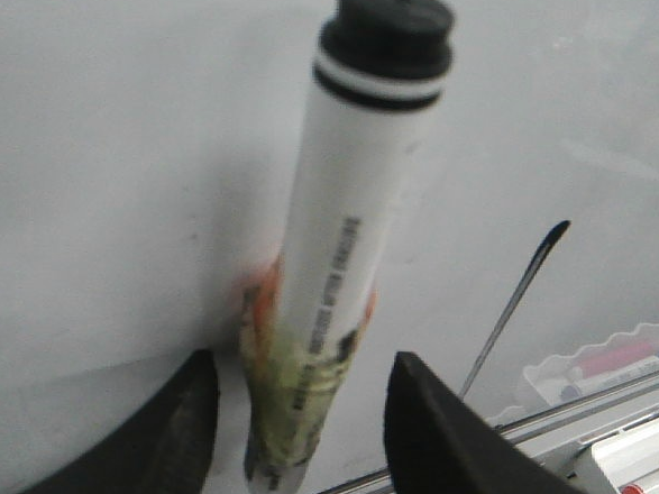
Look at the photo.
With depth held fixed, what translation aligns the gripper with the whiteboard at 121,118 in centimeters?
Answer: I'd say 2.6 cm left and 5.9 cm up.
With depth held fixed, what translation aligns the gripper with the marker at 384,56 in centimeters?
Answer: I'd say 0.9 cm right and 6.8 cm up.
